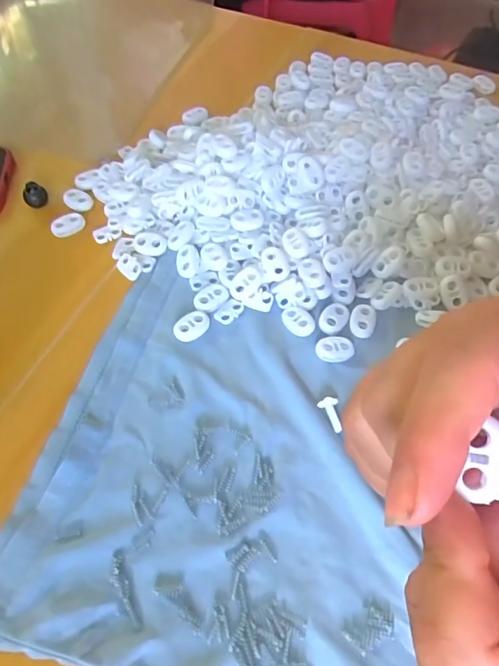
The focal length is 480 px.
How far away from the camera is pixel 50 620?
7.72 inches

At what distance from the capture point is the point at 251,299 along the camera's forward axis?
0.287 metres

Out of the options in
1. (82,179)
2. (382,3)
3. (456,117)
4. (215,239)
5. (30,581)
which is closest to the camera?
(30,581)

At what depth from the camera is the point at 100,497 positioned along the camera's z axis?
0.228 metres

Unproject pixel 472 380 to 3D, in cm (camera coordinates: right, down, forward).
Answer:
(5.4, 1.2, 11.5)

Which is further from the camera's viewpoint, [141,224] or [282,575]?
[141,224]

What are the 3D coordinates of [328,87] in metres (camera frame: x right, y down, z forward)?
(0.068, -0.212, 0.413)

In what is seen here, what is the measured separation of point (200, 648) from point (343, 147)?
299 mm

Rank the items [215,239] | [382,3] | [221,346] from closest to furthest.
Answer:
[221,346] < [215,239] < [382,3]

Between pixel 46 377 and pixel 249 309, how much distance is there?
0.407 feet

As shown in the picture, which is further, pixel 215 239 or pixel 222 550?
pixel 215 239

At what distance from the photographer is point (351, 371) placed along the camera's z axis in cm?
26.8

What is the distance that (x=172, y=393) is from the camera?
0.258 meters

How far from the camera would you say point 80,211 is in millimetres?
333

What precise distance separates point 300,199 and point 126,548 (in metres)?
0.230

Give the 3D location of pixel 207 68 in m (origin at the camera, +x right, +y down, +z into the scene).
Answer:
(-0.043, -0.276, 0.497)

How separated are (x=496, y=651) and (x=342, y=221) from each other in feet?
0.830

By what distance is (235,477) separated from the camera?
23.4cm

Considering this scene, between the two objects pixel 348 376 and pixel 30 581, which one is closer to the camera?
pixel 30 581

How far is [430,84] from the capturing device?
41.7cm

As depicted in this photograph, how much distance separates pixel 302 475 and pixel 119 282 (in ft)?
0.539

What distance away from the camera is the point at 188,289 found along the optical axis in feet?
0.977

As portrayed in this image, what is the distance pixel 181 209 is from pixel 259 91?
0.519 feet
